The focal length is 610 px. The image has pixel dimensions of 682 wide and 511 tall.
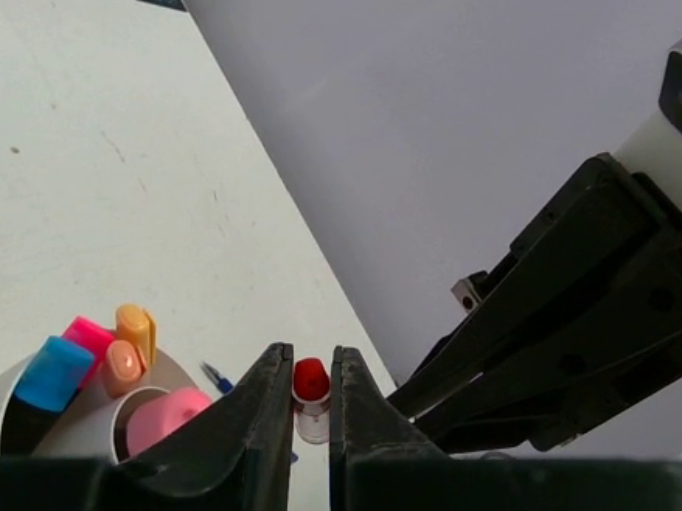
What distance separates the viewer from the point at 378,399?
105 mm

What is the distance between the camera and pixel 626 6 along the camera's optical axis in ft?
2.299

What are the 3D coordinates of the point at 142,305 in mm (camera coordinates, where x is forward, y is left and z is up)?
(515, 169, -42)

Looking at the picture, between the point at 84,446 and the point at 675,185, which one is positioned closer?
the point at 675,185

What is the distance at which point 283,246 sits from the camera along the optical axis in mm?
756

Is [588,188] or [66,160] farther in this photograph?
[66,160]

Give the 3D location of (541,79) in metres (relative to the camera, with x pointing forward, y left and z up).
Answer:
(0.750, -0.242, 0.212)

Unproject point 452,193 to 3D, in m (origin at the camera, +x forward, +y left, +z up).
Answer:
(0.818, -0.148, 0.082)

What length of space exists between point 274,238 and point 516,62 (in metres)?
0.364

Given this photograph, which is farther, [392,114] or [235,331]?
[392,114]

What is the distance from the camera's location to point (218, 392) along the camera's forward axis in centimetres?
54.4

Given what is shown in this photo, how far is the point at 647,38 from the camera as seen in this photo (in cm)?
69.9

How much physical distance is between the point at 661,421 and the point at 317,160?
57.1 cm

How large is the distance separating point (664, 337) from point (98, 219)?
0.456 metres

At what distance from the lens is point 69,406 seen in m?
0.320

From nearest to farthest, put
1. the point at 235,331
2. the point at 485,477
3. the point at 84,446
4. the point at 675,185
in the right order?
the point at 485,477
the point at 675,185
the point at 84,446
the point at 235,331

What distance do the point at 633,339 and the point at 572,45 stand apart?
2.085 feet

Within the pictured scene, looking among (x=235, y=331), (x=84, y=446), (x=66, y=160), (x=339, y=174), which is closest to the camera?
(x=84, y=446)

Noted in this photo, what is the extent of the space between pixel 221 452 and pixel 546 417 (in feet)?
0.567

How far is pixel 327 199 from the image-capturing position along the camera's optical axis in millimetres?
881

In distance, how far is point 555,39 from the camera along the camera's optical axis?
0.734 m

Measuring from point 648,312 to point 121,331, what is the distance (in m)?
0.261

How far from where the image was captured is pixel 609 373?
0.209 m
